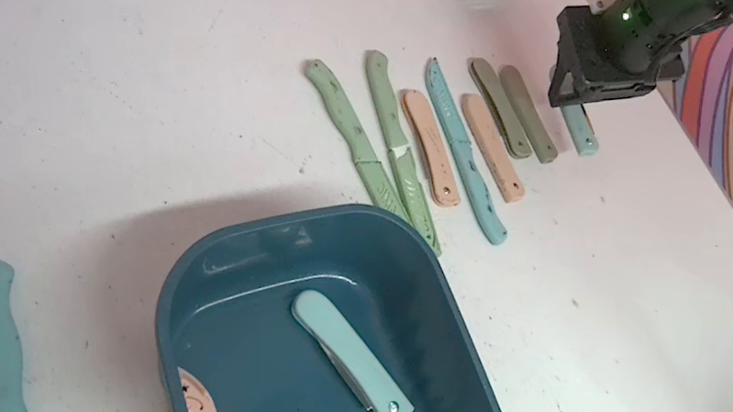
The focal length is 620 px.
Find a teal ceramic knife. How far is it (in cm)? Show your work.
Pixel: (453, 128)
Opposite edges: (427, 61), (497, 243)
Size in pixels = √((497 − 427)² + (243 − 61)²) = 195 px
Physical size ≈ 16.2 cm
Depth = focal length × physical size / size in pixels = 620 × 16.2 / 195 = 51.5 cm
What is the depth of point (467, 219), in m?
0.478
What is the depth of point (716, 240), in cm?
64.1
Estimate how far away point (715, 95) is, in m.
0.756
